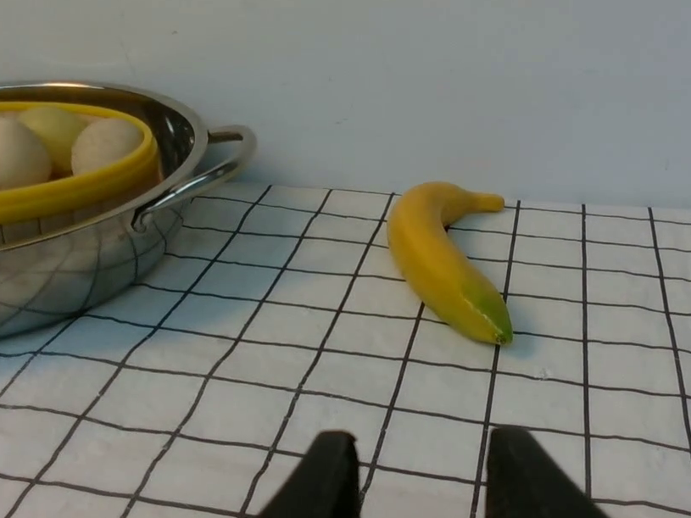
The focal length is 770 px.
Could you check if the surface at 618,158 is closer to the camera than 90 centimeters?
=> Yes.
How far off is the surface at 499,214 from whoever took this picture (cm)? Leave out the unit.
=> 55.8
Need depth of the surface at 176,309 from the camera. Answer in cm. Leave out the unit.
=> 46.5
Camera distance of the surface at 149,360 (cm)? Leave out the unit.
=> 42.4
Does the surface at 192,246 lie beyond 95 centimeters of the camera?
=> No.
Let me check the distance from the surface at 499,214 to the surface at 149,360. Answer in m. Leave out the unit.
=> 0.271
